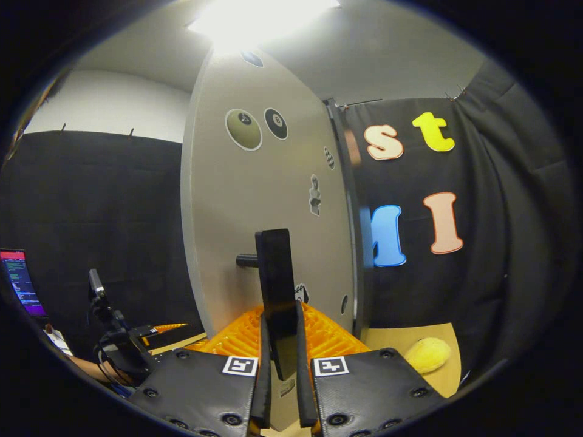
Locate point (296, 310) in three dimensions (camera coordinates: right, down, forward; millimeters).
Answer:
(4, 73, 122)

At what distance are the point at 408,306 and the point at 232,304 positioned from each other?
2.769 ft

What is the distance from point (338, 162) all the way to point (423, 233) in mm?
565

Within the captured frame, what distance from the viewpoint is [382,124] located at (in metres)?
0.785

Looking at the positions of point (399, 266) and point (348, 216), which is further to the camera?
point (399, 266)

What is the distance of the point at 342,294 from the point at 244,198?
10.51 inches

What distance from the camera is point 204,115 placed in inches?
4.75

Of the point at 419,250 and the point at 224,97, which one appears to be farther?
the point at 419,250

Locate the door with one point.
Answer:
(257, 213)

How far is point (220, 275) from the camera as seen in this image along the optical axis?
4.61 inches

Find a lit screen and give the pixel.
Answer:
[19,281]

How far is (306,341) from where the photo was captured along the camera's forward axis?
0.287 feet

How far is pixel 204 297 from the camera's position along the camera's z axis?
0.339ft

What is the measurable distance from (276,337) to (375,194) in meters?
0.790

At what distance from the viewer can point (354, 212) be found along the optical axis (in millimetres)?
353

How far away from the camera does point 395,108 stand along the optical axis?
757 millimetres

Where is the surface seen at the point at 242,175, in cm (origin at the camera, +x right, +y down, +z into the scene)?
(-3.9, -3.9, 14.8)

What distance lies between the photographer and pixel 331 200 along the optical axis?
306 mm

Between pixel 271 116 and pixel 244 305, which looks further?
pixel 271 116
